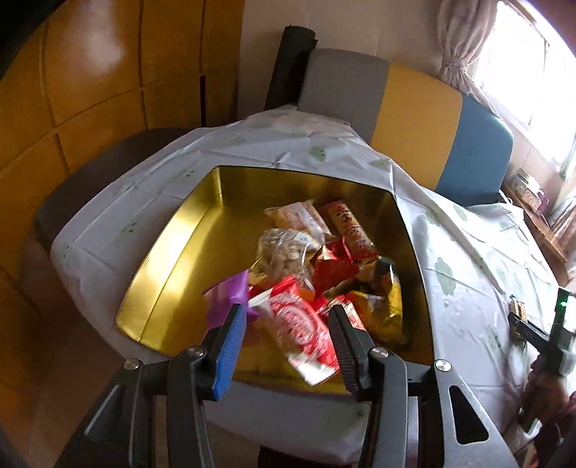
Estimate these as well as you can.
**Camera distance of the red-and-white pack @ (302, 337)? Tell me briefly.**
Roughly 16.5 cm.

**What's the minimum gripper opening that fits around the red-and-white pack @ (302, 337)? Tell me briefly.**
About 3.9 cm.

